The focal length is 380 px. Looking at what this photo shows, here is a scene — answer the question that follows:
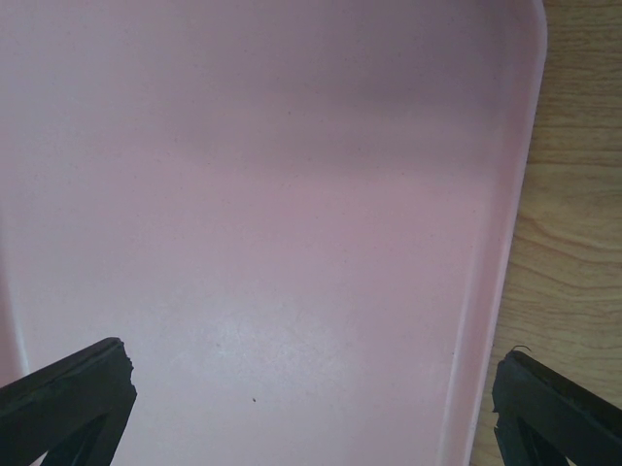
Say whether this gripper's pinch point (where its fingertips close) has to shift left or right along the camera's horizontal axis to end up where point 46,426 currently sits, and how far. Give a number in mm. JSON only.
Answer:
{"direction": "left", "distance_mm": 47}

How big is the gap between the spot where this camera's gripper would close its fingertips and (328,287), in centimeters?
6.3

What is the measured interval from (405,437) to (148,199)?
0.154 m

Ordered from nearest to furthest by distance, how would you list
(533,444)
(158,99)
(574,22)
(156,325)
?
(533,444) → (574,22) → (158,99) → (156,325)

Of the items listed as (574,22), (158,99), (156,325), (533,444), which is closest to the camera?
(533,444)

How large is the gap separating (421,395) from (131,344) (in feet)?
0.440

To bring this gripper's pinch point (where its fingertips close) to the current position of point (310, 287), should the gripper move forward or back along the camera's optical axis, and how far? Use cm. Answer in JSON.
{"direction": "forward", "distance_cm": 6.3}

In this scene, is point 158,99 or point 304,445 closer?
point 158,99

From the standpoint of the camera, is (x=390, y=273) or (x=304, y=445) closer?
(x=390, y=273)

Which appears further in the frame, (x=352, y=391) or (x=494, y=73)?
(x=352, y=391)

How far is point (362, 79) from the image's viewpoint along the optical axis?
13.6 centimetres

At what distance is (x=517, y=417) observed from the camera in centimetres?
8.1

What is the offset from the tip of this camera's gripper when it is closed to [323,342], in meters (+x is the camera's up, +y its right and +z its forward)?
(-0.013, 0.004, 0.069)

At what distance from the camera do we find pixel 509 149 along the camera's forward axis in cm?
13.4

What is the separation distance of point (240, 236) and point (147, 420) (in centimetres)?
11.0

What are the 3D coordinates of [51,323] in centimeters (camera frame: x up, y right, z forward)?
(-4.4, -12.6, 18.1)

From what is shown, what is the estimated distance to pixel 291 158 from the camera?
14.7cm

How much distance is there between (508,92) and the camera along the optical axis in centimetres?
13.0

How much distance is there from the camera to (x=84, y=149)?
0.516 feet

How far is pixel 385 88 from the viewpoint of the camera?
0.445 ft

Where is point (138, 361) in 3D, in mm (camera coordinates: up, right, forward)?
(-62, -82, 180)

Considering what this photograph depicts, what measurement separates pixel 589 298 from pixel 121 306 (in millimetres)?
196

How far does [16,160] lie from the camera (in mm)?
163

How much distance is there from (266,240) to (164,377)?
0.087 m

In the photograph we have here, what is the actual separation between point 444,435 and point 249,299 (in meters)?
0.105

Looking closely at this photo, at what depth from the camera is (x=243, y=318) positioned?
0.167 metres

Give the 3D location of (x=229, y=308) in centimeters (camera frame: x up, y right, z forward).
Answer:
(-3.3, -3.6, 16.6)
